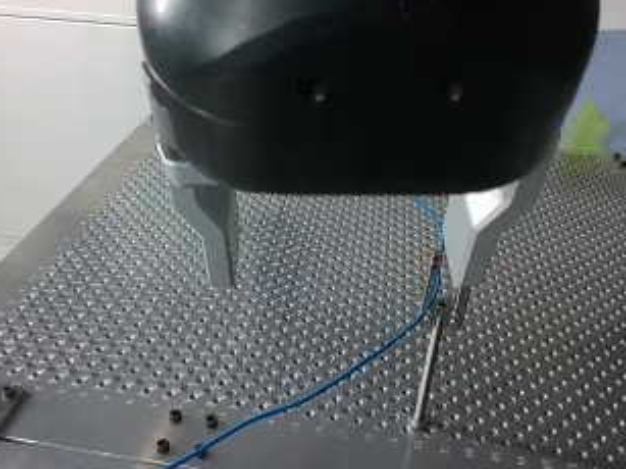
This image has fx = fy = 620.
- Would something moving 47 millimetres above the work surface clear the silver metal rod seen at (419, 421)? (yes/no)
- no
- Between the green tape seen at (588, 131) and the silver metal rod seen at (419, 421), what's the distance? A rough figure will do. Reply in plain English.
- Estimated: 711 millimetres.
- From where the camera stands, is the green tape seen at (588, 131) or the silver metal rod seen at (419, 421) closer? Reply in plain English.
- The silver metal rod sits closer.
